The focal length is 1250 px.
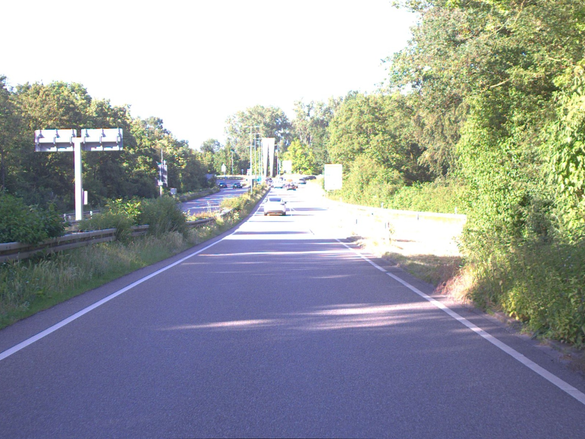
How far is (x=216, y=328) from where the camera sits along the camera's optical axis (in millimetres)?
15416

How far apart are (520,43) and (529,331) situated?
19249mm

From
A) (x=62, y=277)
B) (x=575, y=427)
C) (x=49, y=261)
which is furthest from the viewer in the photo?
(x=49, y=261)

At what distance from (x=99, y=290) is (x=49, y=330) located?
21.0 ft

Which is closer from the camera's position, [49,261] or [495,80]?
[49,261]

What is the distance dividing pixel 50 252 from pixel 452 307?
7.48 metres

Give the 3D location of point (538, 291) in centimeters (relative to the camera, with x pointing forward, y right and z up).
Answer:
(1481, 289, -85)

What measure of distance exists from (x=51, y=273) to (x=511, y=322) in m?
7.21

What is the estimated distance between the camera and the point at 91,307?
18.2m

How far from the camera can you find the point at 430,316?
17.6m

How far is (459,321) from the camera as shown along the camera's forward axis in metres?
17.0

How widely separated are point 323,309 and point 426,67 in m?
12.0

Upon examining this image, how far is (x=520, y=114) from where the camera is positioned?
35131 mm

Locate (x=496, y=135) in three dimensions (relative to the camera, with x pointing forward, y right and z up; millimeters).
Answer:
(37977, 6160, 2507)

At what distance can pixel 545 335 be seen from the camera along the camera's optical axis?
14.2 meters

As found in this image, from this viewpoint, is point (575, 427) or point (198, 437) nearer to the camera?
point (198, 437)

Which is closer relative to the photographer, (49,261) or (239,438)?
(239,438)

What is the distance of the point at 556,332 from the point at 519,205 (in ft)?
69.7

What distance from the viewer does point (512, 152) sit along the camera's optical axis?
119 feet

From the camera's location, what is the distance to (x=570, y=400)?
10.2 m

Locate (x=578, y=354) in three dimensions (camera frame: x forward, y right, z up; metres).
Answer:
(12.64, 2.87, -1.35)

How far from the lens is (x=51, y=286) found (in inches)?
755

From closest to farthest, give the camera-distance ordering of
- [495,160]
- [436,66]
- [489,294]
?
[489,294] < [436,66] < [495,160]
